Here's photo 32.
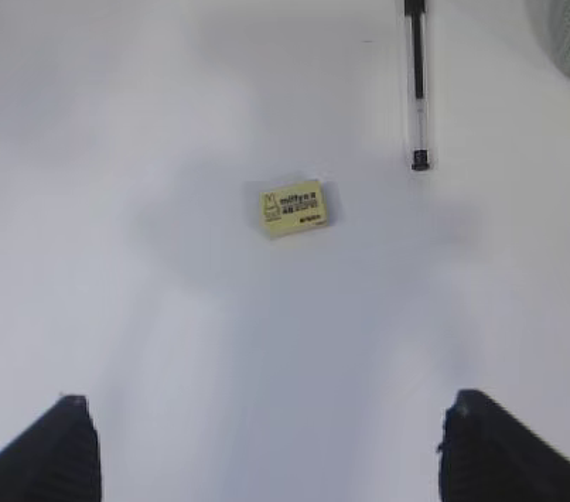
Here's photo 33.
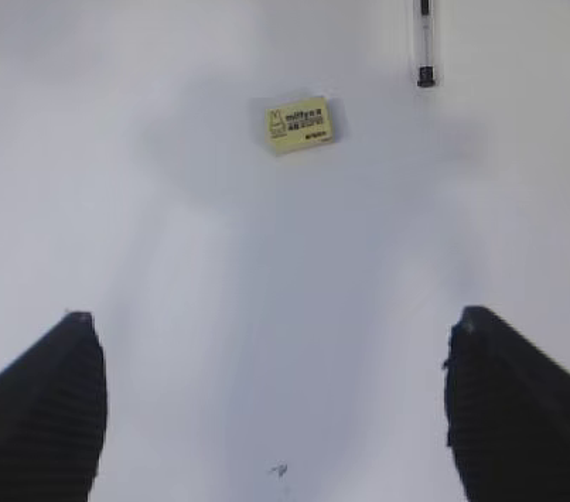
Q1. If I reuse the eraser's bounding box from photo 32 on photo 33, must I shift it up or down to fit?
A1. Up.

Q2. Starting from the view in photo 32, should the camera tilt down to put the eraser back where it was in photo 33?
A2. Yes.

